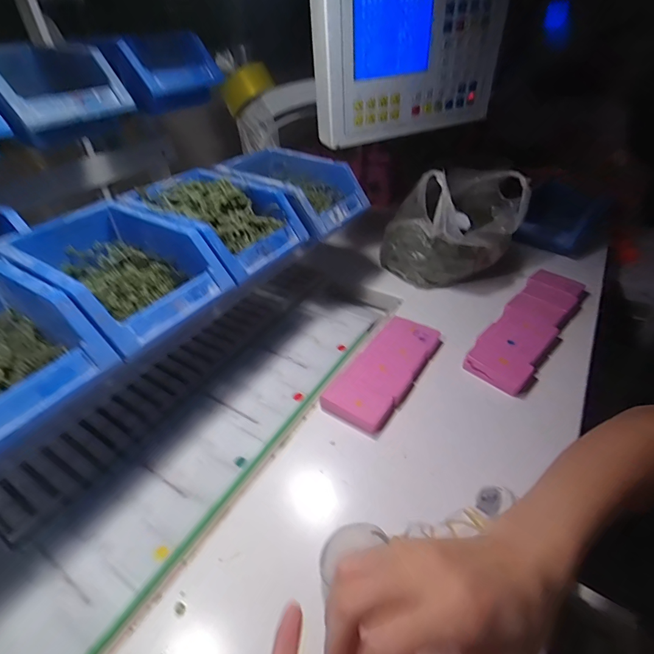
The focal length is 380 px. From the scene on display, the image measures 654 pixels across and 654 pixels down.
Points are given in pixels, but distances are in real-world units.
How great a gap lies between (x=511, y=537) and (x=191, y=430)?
0.310 meters

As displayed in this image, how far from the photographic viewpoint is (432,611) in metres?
0.162

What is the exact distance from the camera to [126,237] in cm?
43.0

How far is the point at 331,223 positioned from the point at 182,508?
1.157 feet

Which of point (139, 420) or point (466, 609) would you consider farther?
point (139, 420)

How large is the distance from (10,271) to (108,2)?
80.9 cm

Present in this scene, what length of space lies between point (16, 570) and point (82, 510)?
0.057 meters

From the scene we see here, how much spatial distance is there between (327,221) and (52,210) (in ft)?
1.873

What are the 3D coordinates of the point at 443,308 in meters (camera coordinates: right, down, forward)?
(0.181, -0.029, 0.591)

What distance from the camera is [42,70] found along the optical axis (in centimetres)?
48.6

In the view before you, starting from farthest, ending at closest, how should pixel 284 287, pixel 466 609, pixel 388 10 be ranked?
pixel 284 287
pixel 388 10
pixel 466 609

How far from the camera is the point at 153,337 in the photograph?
0.318 metres

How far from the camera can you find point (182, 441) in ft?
1.279

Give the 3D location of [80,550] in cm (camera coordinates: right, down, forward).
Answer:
(-20.3, 18.5, 31.2)

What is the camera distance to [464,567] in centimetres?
18.0

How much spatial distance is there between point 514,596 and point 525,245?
0.645 metres

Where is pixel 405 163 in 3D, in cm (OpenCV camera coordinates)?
(24.1, -50.3, 116.3)

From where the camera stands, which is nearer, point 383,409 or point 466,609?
point 466,609

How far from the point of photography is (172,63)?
0.534 metres

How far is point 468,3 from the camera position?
0.462m

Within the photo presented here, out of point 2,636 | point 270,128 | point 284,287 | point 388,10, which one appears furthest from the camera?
point 270,128

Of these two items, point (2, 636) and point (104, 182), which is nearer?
point (2, 636)

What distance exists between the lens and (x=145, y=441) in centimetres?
41.7
